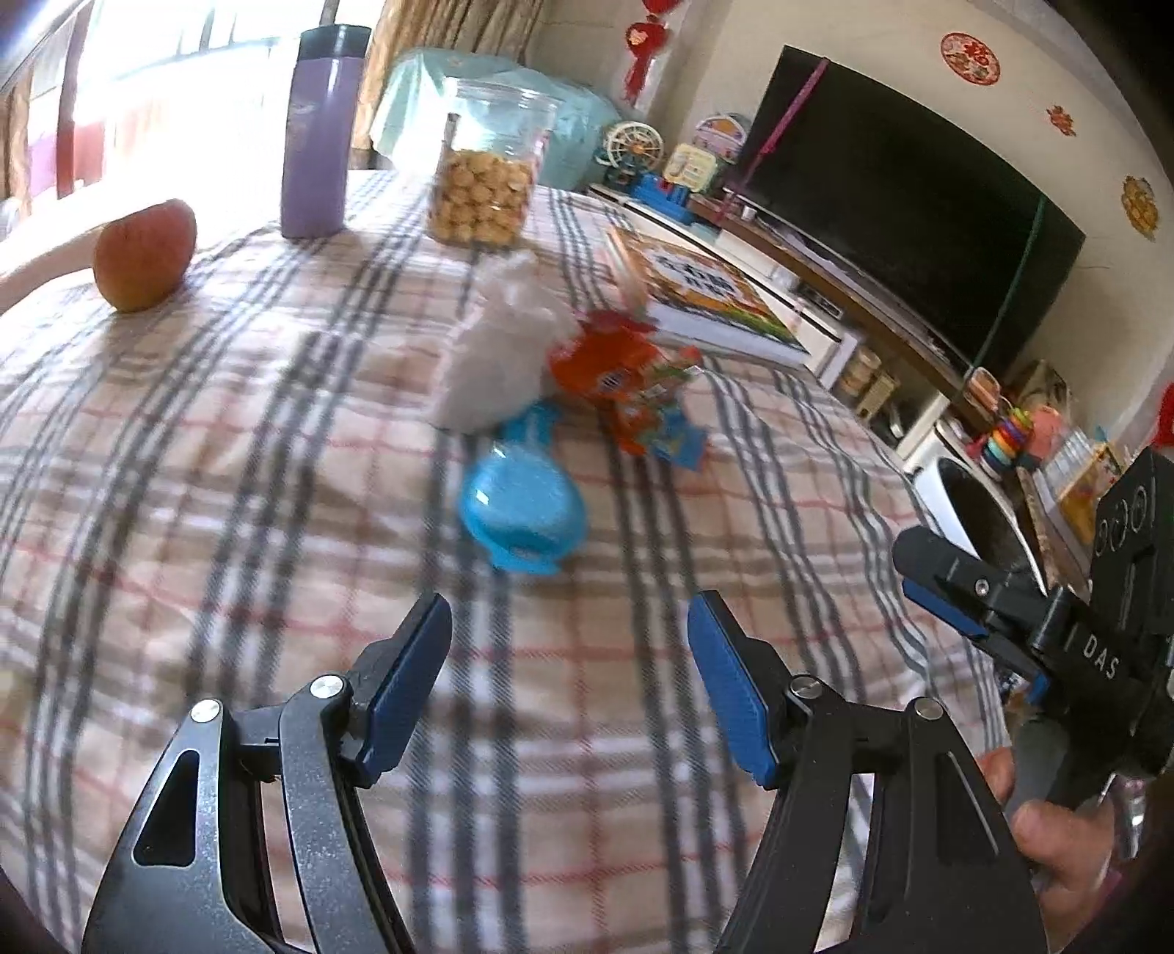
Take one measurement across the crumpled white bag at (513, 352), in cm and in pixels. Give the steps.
Actual size ≈ 4.4 cm
Edge pixels: (455, 326), (548, 368)
Size in pixels = √((548 - 455)² + (368 - 326)²) = 102 px
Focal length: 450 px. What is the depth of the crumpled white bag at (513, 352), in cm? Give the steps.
Depth = focal length · actual size / size in pixels = 450 · 4.4 / 102 = 19.4 cm
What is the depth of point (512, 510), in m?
0.154
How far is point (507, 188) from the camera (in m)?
0.321
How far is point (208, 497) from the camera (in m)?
0.137
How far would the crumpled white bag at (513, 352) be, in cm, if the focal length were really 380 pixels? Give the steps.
Depth = focal length · actual size / size in pixels = 380 · 4.4 / 102 = 16.4 cm
